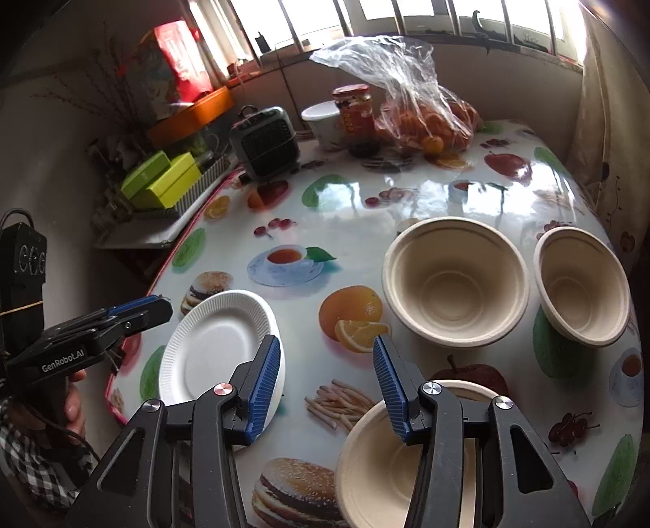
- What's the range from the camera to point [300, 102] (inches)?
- 23.6 in
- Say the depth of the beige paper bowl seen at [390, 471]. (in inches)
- 5.8 in
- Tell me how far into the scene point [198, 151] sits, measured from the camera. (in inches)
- 23.8 in
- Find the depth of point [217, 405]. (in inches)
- 2.7 in
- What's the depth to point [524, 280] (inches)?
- 6.1 in
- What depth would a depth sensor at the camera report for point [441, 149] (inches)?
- 14.1 in
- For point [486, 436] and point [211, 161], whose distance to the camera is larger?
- Point [211, 161]
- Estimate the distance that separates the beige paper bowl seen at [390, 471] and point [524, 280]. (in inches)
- 7.3 in
